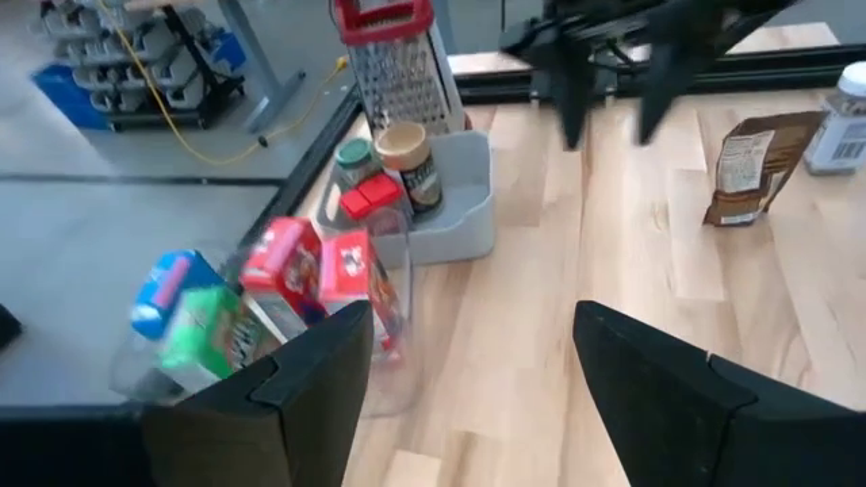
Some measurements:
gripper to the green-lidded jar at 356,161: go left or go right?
left
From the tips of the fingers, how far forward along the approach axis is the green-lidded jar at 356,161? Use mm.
~398 mm
